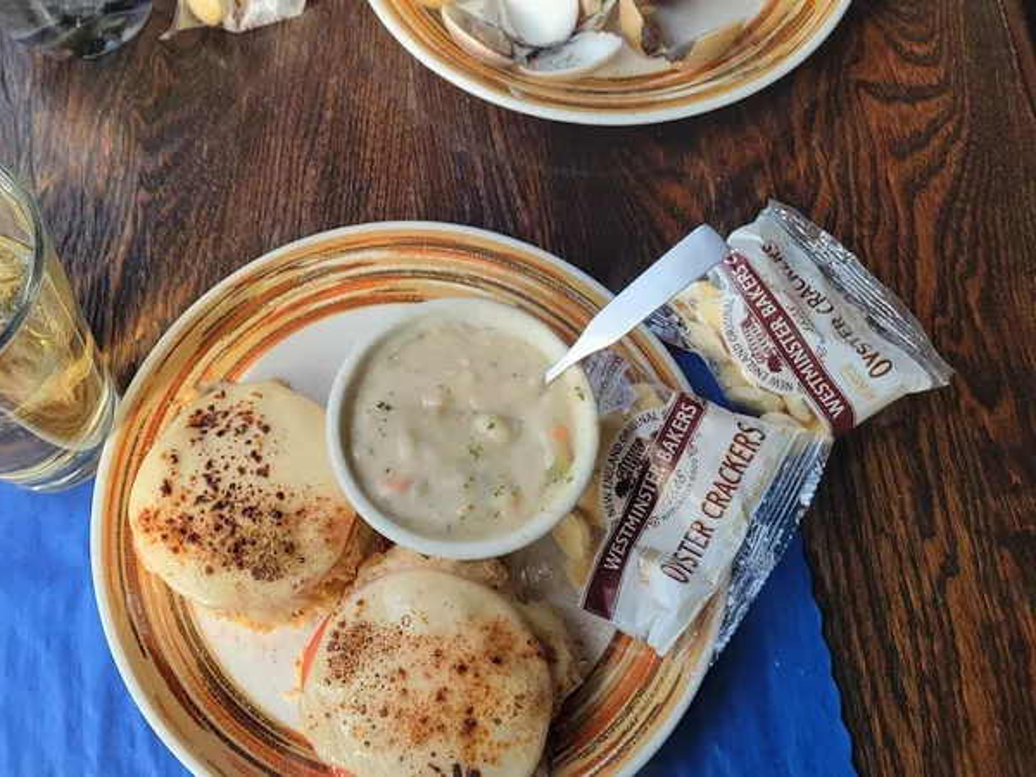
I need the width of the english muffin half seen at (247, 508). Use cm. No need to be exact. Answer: Maybe 9 centimetres.
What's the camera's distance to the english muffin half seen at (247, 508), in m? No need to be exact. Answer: The depth is 0.46 metres.
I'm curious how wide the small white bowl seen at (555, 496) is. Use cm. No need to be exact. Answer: My estimate is 9 centimetres.
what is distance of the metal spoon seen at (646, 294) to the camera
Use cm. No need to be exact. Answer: That's 42 centimetres.
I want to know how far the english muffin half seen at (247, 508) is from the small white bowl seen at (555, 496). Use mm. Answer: Close to 106 millimetres.
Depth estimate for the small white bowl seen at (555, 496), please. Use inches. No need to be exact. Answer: Roughly 17 inches from the viewpoint.
